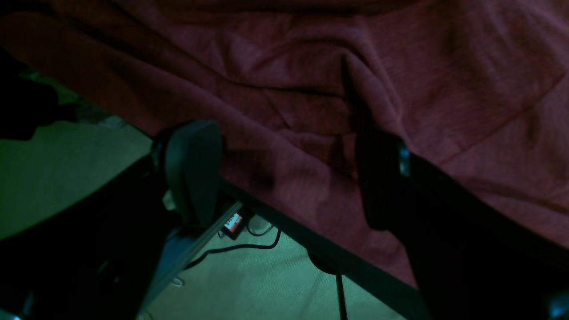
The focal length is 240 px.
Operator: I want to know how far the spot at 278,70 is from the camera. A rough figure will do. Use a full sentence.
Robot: The distance from the camera to the spot at 278,70 is 146mm.
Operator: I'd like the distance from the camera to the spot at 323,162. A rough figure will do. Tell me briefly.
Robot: The spot at 323,162 lies at roughly 154mm from the camera.
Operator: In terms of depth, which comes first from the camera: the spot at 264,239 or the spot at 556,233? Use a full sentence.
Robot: The nearer to the camera, of the spot at 264,239 and the spot at 556,233, is the spot at 556,233.
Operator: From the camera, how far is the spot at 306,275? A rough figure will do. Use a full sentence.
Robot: The photo places the spot at 306,275 at a depth of 996mm.
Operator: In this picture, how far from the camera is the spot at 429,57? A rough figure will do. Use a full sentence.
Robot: Along the camera's viewing axis, the spot at 429,57 is 137mm out.
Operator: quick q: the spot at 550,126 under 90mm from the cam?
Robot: No.
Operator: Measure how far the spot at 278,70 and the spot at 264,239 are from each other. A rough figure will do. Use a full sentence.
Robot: The vector from the spot at 278,70 to the spot at 264,239 has a length of 926mm.
